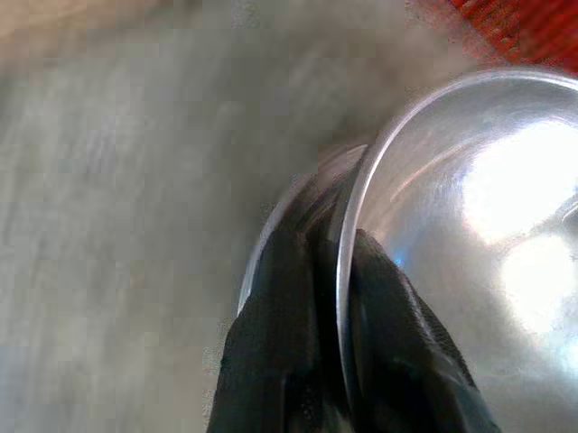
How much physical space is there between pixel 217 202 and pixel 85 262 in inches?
1.95

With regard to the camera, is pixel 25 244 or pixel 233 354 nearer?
pixel 233 354

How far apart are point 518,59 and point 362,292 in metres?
0.281

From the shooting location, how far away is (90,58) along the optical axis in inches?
5.63

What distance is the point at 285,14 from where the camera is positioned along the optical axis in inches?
7.72

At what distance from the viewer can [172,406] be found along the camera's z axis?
0.114m

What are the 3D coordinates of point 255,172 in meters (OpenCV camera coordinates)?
(-0.014, -0.016, 0.154)

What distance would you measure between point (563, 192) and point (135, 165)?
16.0 cm

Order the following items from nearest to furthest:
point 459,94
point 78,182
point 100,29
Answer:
point 459,94, point 78,182, point 100,29

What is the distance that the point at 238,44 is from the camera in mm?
176

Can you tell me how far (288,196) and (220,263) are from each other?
0.036 meters

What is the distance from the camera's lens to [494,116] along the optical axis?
0.121m

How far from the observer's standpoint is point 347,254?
0.074 m

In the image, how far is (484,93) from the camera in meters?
0.109

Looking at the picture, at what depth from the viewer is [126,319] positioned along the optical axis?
11.7 centimetres

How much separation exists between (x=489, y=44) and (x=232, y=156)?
0.757 ft

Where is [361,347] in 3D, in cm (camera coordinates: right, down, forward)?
(1.3, 2.4, 6.6)

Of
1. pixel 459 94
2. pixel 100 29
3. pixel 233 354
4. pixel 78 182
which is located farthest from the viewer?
pixel 100 29

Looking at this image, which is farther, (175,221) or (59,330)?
(175,221)

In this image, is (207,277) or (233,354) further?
(207,277)

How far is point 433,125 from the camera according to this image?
11.1 centimetres

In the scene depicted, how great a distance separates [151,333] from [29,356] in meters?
0.033

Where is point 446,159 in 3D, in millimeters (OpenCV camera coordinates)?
(54, -18, 126)
